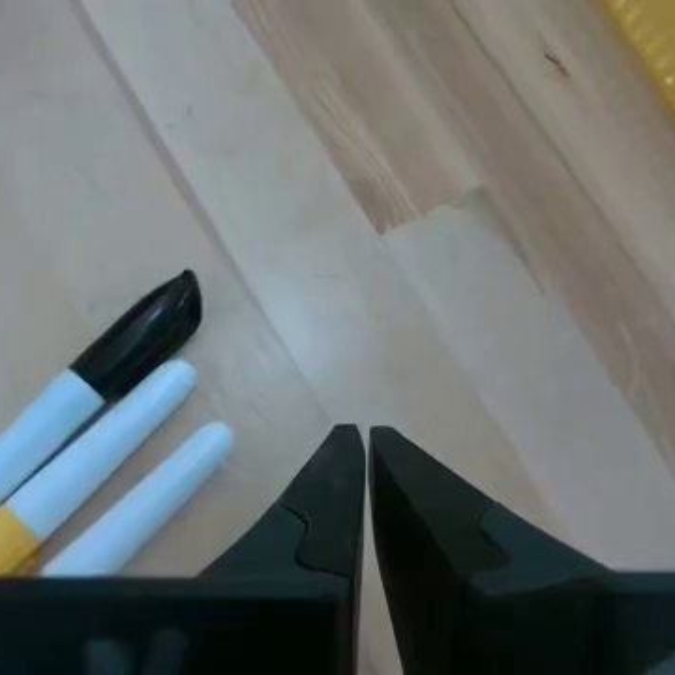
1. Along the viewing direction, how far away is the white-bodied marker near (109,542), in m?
about 0.134m
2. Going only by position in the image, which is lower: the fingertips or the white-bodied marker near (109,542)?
the white-bodied marker near (109,542)
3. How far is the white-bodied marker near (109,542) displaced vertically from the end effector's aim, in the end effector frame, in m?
0.034m down
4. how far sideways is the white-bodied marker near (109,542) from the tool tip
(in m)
0.054m to the left
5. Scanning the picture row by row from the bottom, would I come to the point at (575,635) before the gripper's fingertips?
yes
